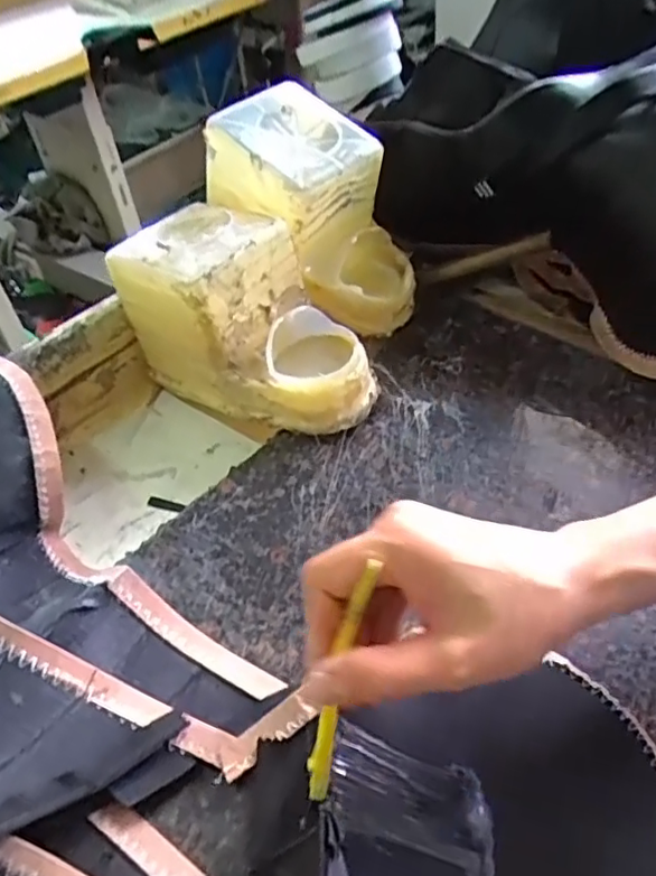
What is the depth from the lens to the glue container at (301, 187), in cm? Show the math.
Edges: (209, 118), (412, 311)
Actual size across the view ≈ 23.8 cm
Size in pixels = √((412 - 209)² + (311 - 118)²) = 280 px
Focal length ≈ 670 px
Distance from the camera = focal length · actual size / size in pixels = 670 · 23.8 / 280 = 57.0 cm
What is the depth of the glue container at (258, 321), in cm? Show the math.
Edges: (182, 208), (328, 434)
Actual size across the view ≈ 20.6 cm
Size in pixels = √((328 - 182)² + (434 - 208)²) = 269 px
Distance from the camera = focal length · actual size / size in pixels = 670 · 20.6 / 269 = 51.3 cm
